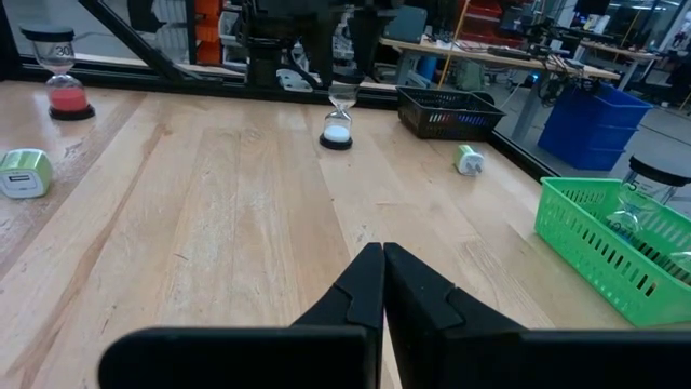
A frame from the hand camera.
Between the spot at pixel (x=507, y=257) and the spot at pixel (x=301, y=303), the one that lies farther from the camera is the spot at pixel (x=507, y=257).
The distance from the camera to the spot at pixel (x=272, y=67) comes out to 572 mm.
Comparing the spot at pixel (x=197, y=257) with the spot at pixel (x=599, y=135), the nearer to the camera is the spot at pixel (x=197, y=257).
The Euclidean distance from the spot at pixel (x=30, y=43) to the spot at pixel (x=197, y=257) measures 334 mm.
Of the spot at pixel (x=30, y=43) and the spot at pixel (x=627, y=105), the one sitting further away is the spot at pixel (x=627, y=105).
